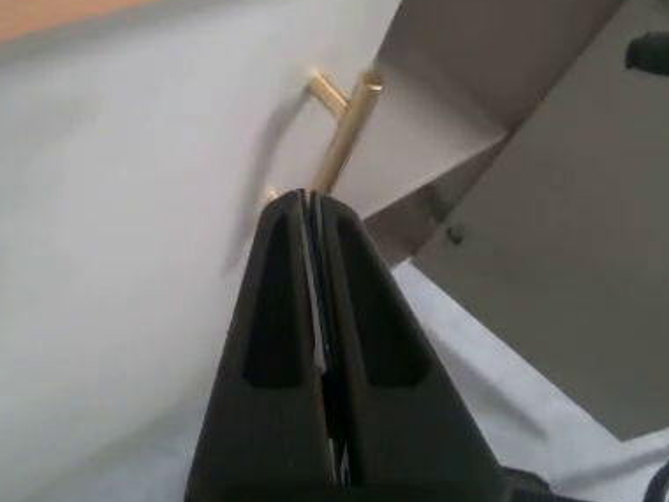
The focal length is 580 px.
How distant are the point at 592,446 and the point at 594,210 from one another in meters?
0.47

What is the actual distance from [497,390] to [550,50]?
1.804 ft

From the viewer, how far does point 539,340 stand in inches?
34.55

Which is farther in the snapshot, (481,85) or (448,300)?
(448,300)

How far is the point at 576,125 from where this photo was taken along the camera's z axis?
2.169 feet

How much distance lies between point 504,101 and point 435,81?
87 mm

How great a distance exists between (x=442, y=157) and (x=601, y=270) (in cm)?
24.9

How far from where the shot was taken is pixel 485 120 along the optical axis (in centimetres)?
72.6

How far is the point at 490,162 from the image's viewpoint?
75.8 cm

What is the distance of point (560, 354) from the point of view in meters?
0.87

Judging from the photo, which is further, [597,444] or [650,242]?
[597,444]

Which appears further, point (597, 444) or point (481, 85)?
point (597, 444)

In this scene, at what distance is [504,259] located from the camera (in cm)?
83.0

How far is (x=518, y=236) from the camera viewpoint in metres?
0.80

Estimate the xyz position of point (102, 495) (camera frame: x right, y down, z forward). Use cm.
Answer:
(-29.2, 31.0, 70.0)

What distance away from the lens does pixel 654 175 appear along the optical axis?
643 mm

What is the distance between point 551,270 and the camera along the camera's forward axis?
31.29 inches

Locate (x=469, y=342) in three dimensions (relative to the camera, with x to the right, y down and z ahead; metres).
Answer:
(0.218, 0.150, 0.979)

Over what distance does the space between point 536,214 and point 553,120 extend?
0.426 feet

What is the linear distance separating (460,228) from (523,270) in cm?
10.2

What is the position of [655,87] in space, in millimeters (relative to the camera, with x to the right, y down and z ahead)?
(310, -160, 594)
